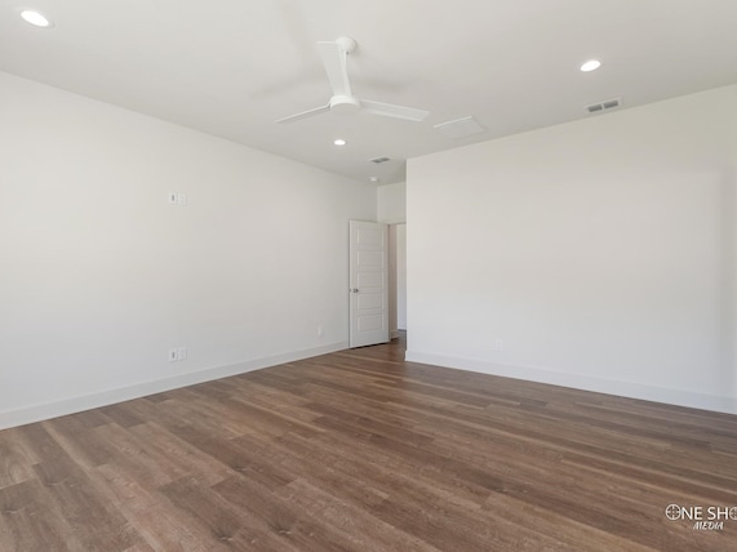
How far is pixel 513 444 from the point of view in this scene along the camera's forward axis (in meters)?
2.80

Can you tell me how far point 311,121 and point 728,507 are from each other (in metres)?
4.45

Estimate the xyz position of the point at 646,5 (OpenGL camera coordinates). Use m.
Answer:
(1.78, 1.74, -2.40)

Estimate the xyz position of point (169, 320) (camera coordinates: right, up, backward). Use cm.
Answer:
(-229, -51, -409)

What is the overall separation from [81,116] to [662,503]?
5.43 m

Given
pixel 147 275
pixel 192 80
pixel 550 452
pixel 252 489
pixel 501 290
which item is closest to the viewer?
pixel 252 489

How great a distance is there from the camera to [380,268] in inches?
272

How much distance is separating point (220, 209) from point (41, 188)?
5.77 ft

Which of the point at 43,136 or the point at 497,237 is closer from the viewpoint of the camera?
the point at 43,136

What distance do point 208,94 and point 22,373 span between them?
303cm

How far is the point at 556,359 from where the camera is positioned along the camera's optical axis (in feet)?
14.1

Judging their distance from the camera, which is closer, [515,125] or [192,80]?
[192,80]

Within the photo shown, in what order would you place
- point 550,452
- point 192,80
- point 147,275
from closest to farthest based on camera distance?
point 550,452, point 192,80, point 147,275

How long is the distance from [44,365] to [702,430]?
226 inches

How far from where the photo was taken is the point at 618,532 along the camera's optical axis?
1859 millimetres

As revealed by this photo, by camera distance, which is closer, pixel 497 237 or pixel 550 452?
pixel 550 452

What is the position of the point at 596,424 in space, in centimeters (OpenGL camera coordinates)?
(196, -128, -318)

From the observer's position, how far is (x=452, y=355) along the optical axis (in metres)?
5.08

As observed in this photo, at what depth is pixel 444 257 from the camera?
16.9 ft

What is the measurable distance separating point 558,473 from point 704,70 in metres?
3.51

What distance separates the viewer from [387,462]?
8.22 feet

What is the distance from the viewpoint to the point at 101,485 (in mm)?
2194

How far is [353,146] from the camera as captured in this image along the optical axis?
4843 mm
